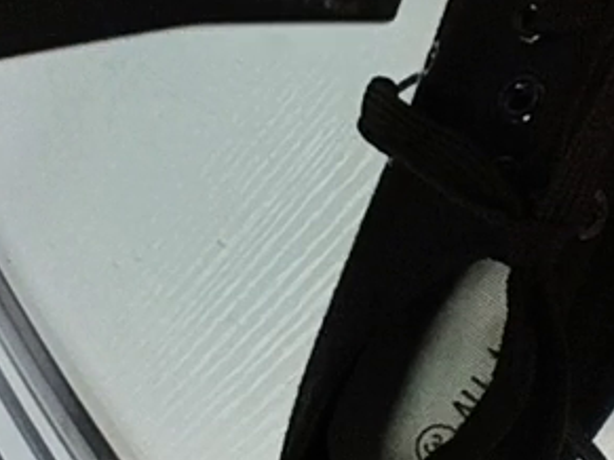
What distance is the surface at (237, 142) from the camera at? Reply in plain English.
It's 222 millimetres away.

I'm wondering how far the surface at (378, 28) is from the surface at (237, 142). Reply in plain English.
It's about 57 millimetres.

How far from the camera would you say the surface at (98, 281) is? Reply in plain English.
The surface at (98, 281) sits about 255 millimetres away.

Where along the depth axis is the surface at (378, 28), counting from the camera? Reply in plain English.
197 millimetres, roughly.

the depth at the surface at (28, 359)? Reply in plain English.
It's about 267 millimetres away.

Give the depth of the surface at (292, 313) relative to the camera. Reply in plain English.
216 millimetres from the camera.

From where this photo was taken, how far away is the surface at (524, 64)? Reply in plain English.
I'd say 129 millimetres.

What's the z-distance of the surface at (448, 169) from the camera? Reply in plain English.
126 millimetres from the camera.

